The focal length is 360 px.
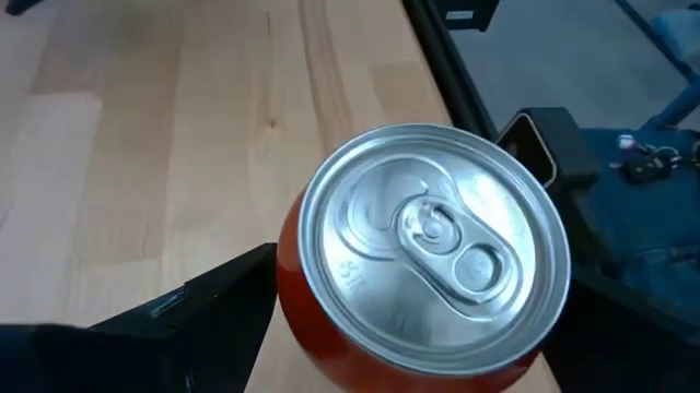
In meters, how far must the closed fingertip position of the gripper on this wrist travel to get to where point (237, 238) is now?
0.113

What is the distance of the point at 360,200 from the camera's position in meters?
0.078

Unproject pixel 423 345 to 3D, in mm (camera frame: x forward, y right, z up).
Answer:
(67, 14, -28)

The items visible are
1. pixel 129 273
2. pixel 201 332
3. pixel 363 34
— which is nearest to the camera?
pixel 201 332

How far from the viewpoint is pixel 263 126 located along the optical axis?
236 millimetres

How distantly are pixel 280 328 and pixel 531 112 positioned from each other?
0.170 meters

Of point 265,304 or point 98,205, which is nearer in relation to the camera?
point 265,304

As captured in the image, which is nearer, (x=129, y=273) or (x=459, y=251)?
(x=459, y=251)

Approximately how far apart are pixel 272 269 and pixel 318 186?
3.4 cm

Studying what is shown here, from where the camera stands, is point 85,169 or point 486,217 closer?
point 486,217

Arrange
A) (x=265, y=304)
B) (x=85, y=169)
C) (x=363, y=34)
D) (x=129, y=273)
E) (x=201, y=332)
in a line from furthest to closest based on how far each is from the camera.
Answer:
(x=363, y=34), (x=85, y=169), (x=129, y=273), (x=265, y=304), (x=201, y=332)

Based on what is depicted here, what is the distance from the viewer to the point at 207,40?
0.901 ft

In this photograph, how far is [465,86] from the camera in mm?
263

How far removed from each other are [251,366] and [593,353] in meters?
0.078

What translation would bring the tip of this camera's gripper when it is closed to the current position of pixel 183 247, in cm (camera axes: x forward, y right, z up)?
(8.1, -10.2, -0.6)

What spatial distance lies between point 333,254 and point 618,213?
49.6 cm

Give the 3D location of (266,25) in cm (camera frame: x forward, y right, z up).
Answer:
(29.0, -7.1, 14.4)

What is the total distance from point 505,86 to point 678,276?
1.208 metres

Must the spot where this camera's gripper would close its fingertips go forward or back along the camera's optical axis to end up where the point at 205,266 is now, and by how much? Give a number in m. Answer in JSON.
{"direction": "forward", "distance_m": 0.076}

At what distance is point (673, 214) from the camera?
44.1 centimetres

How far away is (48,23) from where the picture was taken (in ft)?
0.886

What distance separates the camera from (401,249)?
2.90 inches

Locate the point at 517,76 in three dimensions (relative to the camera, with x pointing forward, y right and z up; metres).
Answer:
(1.479, 0.693, 0.521)

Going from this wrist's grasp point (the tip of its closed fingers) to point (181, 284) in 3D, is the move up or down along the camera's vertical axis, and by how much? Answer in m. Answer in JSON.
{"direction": "down", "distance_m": 0.024}

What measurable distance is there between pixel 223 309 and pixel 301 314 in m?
0.016

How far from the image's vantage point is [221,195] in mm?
208

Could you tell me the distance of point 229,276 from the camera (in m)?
0.081
